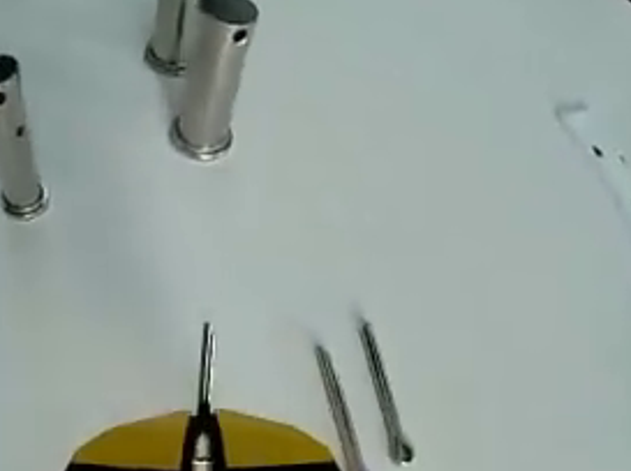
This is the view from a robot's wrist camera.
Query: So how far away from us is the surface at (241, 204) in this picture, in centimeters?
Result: 18.5 cm
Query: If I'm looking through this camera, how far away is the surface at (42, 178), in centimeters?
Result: 15.9 cm
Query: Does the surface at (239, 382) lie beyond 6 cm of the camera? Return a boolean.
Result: true
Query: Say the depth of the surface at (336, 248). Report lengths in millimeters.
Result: 190 mm
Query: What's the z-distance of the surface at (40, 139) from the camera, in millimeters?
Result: 166 mm
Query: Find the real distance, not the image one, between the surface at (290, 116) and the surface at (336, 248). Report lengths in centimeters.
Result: 6.7 cm
